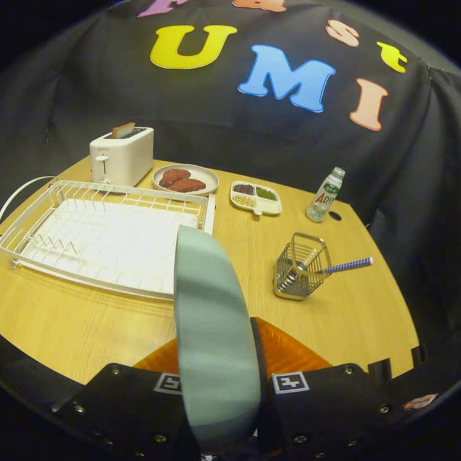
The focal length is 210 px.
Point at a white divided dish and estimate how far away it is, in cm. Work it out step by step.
Location: (258, 203)
Endpoints: (230, 192), (281, 205)
Size in pixels = sqrt((281 - 230)**2 + (205 - 192)**2) = 53 px
Physical size ~ 16.2 cm
Depth = focal length * physical size / size in pixels = 210 * 16.2 / 53 = 64.2 cm
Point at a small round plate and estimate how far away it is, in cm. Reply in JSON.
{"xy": [201, 173], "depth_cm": 66.4}
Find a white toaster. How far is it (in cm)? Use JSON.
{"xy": [121, 155], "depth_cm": 40.7}
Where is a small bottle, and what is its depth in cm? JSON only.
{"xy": [329, 189], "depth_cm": 53.7}
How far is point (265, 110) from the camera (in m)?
0.660
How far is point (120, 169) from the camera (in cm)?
43.0
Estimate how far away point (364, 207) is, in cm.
91.1
